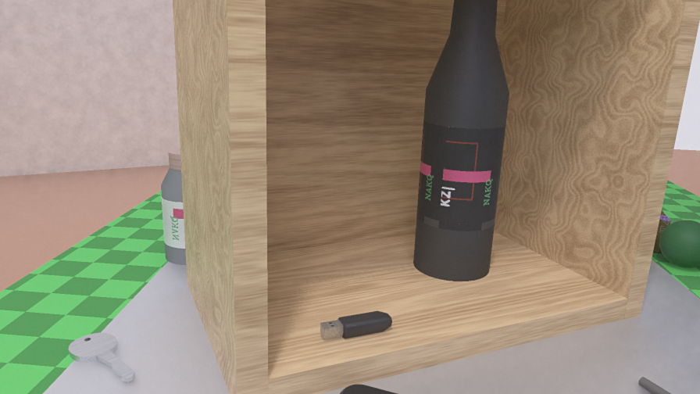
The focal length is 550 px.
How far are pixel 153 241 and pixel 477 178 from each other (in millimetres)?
304

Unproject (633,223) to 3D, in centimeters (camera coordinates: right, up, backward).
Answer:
(19.8, -1.9, -38.5)

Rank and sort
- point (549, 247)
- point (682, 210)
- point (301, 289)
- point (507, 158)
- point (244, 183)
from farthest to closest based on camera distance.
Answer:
point (682, 210), point (507, 158), point (549, 247), point (301, 289), point (244, 183)

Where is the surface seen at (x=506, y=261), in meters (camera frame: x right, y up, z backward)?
(0.129, -0.053, -0.454)

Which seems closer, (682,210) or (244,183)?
(244,183)

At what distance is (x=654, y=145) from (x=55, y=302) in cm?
42.8

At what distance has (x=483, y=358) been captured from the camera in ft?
1.13

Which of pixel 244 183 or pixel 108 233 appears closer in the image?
pixel 244 183

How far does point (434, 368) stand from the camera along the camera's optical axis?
1.086ft

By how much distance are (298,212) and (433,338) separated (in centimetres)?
17.0

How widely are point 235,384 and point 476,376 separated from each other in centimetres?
14.0

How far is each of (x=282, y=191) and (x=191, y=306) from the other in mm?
113

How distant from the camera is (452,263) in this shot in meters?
0.41

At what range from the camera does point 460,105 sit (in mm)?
377

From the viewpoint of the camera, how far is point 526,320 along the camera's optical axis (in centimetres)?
35.9

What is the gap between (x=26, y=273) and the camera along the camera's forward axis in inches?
73.66

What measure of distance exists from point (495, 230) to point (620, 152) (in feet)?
0.51

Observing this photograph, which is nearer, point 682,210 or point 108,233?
point 108,233

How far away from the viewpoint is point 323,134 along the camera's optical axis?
446mm

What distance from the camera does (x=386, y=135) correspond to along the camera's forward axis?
1.541 feet

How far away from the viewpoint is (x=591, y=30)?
0.40 m

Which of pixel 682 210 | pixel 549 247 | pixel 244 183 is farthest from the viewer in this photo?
pixel 682 210

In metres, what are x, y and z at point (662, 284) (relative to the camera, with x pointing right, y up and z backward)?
(0.261, -0.073, -0.461)
